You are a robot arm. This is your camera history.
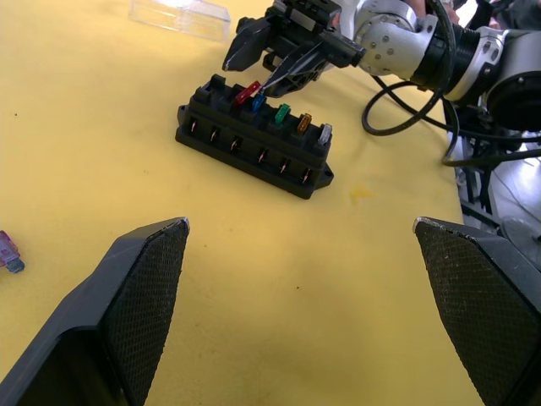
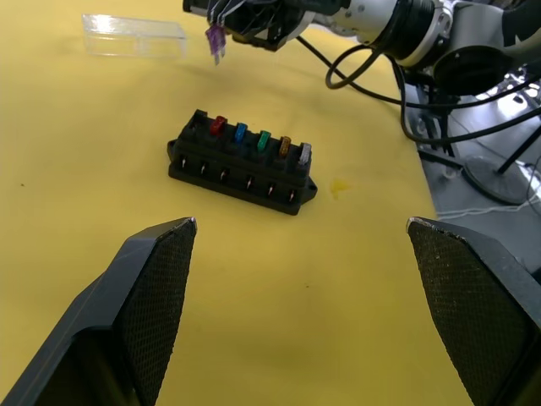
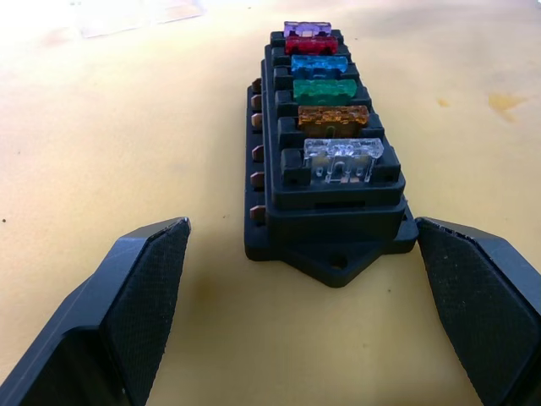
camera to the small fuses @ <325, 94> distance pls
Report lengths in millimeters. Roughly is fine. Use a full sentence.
The distance from the camera to the small fuses @ <325, 94> is 111 millimeters.
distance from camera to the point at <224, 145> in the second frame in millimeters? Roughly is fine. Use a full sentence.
Seen from the camera, the point at <224, 145> in the second frame lies at a depth of 230 millimeters.
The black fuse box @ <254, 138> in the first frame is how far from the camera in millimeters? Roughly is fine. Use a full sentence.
The camera is separated from the black fuse box @ <254, 138> in the first frame by 210 millimeters.
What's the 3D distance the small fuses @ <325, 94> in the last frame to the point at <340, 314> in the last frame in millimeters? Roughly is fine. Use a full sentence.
The 3D distance between the small fuses @ <325, 94> in the last frame and the point at <340, 314> in the last frame comes to 70 millimeters.
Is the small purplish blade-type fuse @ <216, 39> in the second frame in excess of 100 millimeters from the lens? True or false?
true
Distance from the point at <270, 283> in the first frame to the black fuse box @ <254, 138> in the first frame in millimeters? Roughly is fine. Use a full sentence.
In the real scene, the black fuse box @ <254, 138> in the first frame and the point at <270, 283> in the first frame are separated by 92 millimeters, point to point.
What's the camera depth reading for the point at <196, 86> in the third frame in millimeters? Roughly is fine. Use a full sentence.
The point at <196, 86> in the third frame lies at roughly 183 millimeters from the camera.
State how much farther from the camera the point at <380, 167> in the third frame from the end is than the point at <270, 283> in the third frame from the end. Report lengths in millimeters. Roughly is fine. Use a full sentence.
Along the optical axis, the point at <380, 167> in the third frame from the end is offset behind the point at <270, 283> in the third frame from the end by 113 millimeters.
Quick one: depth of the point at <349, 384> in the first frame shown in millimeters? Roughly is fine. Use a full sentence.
The point at <349, 384> in the first frame shown has a depth from the camera of 145 millimeters.
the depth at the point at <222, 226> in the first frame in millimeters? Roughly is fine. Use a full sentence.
The estimated depth of the point at <222, 226> in the first frame from the camera is 188 millimeters.
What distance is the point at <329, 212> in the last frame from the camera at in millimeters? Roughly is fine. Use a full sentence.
The point at <329, 212> in the last frame sits 91 millimeters from the camera.
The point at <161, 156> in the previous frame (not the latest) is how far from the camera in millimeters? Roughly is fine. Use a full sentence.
Seen from the camera, the point at <161, 156> in the previous frame (not the latest) lies at a depth of 256 millimeters.
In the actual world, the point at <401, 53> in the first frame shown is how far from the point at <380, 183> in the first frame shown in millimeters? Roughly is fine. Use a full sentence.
The segment joining the point at <401, 53> in the first frame shown and the point at <380, 183> in the first frame shown has a length of 123 millimeters.
